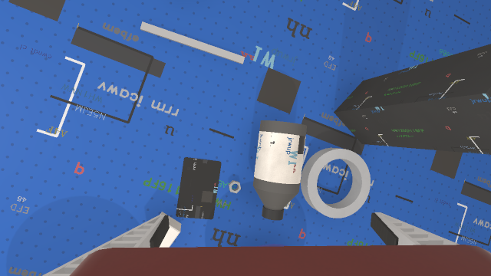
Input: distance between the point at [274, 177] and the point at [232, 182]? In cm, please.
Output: 7.1
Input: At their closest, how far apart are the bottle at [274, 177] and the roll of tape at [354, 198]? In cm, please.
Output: 1.9
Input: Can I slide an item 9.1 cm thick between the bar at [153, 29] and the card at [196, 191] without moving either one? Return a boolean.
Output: True
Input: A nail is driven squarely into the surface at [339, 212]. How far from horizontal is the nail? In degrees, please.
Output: 89
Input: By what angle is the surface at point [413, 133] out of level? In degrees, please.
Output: 90
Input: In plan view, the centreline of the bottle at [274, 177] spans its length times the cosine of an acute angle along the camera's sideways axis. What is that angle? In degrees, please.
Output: 83
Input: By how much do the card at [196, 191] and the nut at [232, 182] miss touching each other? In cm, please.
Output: 1.5
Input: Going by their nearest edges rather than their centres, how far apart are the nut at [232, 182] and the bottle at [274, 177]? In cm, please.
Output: 2.0
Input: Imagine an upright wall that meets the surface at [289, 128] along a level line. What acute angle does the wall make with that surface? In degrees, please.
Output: 85
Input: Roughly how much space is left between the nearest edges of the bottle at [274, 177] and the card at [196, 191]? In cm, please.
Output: 5.0
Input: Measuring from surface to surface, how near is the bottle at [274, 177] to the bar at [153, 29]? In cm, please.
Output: 8.8
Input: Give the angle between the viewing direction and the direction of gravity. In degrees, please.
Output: 12
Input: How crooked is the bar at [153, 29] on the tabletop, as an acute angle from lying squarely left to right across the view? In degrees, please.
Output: 16
